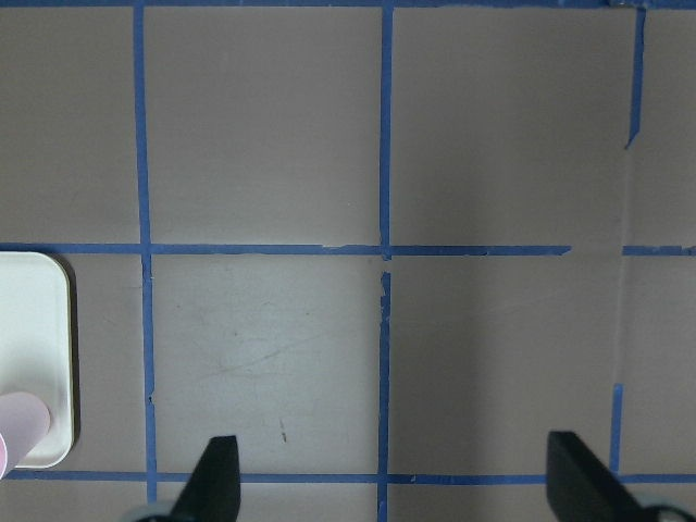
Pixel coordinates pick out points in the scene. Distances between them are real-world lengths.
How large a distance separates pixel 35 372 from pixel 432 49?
51.6 cm

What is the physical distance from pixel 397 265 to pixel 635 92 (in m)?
0.289

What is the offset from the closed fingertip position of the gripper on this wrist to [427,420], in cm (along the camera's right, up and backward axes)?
(6.7, -10.6, -36.4)

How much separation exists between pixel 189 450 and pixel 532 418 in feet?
1.178

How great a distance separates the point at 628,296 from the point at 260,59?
43.7 cm

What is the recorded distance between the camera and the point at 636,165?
19.72 inches

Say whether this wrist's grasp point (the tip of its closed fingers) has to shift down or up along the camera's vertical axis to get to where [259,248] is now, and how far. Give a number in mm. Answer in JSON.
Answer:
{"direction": "up", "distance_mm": 72}

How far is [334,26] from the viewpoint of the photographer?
19.22 inches

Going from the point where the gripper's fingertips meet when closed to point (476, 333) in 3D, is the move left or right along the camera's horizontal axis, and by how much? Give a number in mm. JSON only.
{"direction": "right", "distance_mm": 116}

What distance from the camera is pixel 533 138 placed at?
498 mm

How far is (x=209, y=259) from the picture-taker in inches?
20.06

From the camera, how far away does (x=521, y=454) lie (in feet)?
1.731

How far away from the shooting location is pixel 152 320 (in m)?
0.516

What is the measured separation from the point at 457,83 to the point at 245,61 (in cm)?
20.8

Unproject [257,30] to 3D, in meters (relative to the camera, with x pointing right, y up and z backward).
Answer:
(-0.091, 0.225, -0.488)

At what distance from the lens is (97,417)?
52.5cm

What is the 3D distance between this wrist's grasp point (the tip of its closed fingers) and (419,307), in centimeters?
35.8

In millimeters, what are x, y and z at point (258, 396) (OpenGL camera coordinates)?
(-96, -138, -523)

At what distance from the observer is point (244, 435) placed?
0.526 meters

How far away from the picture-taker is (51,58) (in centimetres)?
49.1

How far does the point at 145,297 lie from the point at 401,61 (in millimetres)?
348

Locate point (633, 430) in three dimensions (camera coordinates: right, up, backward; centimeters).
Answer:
(29.5, -17.4, -52.5)
